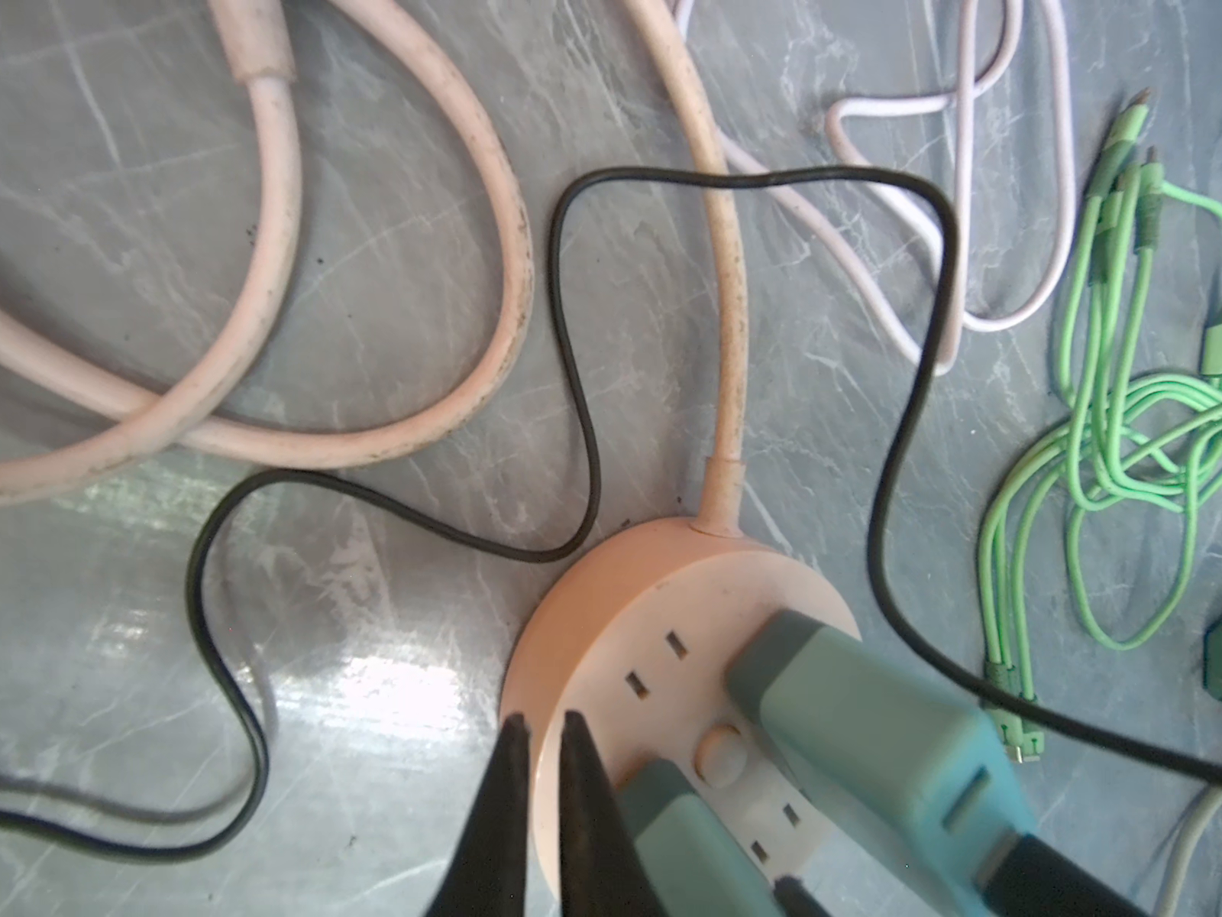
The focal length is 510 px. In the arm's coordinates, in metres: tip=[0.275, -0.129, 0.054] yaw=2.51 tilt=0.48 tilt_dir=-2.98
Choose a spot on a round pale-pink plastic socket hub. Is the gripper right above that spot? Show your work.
Round pale-pink plastic socket hub: pixel (584, 636)
Spot straight below the gripper: (482, 634)
Gap right in the picture ~ 0.017 m
Gap up in the picture ~ 0.009 m
Picture right, in the arm's axes = (cos(yaw), sin(yaw)) = (cos(2.51), sin(2.51)) = (-0.807, 0.590)
Picture up, in the arm's axes = (-sin(yaw), cos(yaw)) = (-0.590, -0.807)
Move = gap right * picture right + gap up * picture up = 0.017 * (-0.807, 0.590) + 0.009 * (-0.590, -0.807) = (-0.019, 0.003) m
Goal = tip + move = (0.275, -0.129) + (-0.019, 0.003) = (0.256, -0.126) m
Distance to move = sqrt((-0.019)**2 + 0.003**2) = 0.019 m
Lined up (within 0.02 m)? 0.019 < 0.02, so yes
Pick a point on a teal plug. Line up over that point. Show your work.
Teal plug: pixel (863, 716)
Spot straight below the gripper: (482, 634)
Gap right in the picture ~ 0.056 m
Gap up in the picture ~ 0.005 m (as if seen from straight overhead; perspective puts the point's pixel below the landing spot)
Picture right, in the arm's axes = (cos(yaw), sin(yaw)) = (cos(2.51), sin(2.51)) = (-0.807, 0.590)
Picture up, in the arm's axes = (-sin(yaw), cos(yaw)) = (-0.590, -0.807)
Move = gap right * picture right + gap up * picture up = 0.056 * (-0.807, 0.590) + 0.005 * (-0.590, -0.807) = (-0.048, 0.029) m
Goal = tip + move = (0.275, -0.129) + (-0.048, 0.029) = (0.227, -0.100) m
Distance to move = sqrt((-0.048)**2 + 0.029**2) = 0.056 m
Lined up before moving (within 0.02 m)? 0.056 >= 0.02, so no
